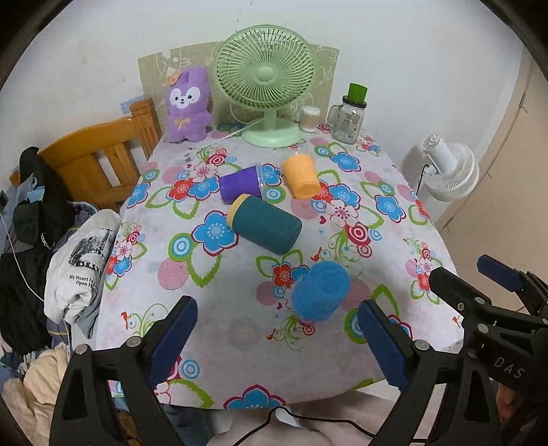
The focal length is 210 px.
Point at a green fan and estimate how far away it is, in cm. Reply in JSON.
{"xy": [265, 65], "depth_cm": 30.9}
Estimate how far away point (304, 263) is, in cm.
33.5
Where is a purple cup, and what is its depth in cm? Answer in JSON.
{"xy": [246, 180], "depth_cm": 35.2}
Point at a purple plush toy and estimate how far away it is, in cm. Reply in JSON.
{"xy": [187, 98], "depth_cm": 43.9}
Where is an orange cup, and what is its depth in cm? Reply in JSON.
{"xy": [299, 169], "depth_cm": 38.3}
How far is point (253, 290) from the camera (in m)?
0.305
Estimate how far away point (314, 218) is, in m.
0.390
